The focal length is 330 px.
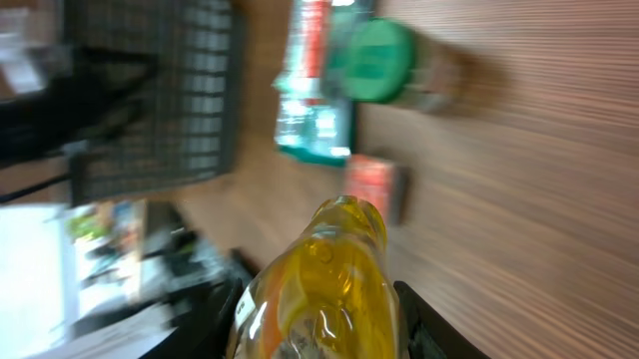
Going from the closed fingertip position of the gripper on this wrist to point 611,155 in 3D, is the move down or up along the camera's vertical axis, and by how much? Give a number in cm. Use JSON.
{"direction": "up", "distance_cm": 5.1}

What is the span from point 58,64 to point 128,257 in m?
2.047

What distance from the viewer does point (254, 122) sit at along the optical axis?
1.892ft

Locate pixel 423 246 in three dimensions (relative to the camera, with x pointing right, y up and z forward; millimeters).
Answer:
(107, -67, 321)

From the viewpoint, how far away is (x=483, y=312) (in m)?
0.278

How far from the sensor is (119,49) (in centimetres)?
46.1

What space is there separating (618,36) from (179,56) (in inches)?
20.99

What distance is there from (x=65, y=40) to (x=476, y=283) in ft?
1.834

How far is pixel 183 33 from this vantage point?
1.694ft

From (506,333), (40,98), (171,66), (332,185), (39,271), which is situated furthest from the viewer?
(39,271)

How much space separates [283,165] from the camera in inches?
20.09

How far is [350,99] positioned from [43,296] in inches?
110.98

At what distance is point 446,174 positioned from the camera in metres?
0.300

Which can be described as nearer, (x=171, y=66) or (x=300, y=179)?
(x=300, y=179)

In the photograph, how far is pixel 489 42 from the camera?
10.45 inches

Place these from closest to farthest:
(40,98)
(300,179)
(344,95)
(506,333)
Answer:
(506,333)
(40,98)
(344,95)
(300,179)

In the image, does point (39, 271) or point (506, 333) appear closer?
point (506, 333)

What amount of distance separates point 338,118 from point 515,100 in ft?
0.613

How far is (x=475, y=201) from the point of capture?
28.0cm

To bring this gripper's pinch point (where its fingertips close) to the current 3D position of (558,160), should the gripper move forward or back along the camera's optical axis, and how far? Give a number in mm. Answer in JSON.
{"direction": "forward", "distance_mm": 138}

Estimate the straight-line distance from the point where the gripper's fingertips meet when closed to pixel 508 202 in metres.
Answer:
0.227

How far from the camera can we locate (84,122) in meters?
0.305

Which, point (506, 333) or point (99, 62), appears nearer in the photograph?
point (506, 333)

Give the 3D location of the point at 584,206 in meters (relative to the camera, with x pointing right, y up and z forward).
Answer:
(0.186, -0.019, 0.222)

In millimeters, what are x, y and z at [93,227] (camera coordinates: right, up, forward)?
(-1444, -317, 2078)

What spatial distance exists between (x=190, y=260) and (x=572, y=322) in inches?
95.28

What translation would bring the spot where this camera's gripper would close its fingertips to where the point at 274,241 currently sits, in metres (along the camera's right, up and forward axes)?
(-0.070, -0.070, 0.446)
